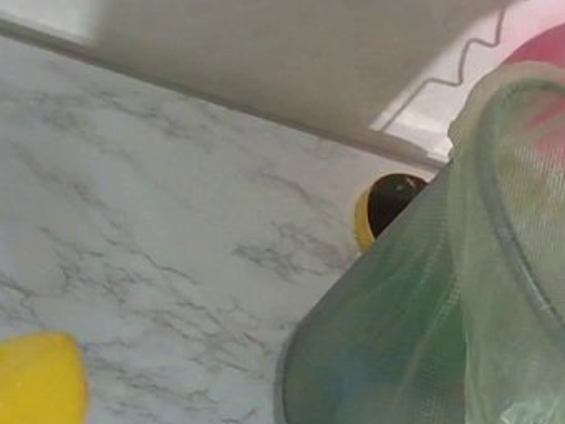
Not the pixel distance, the real one: how far is point [550, 343] from point [234, 411] in millimetres? -> 283 millimeters
Which is farther out, point [458, 385] or point [95, 308]? -> point [95, 308]
How far is point [285, 121] from me, looking through this camera in millimetres? -> 707 millimeters
Depth-wise, point [10, 421] or point [234, 411]: which comes first? -> point [10, 421]
Which one is deeper in the image, point [550, 343] or point [151, 255]? -> point [151, 255]
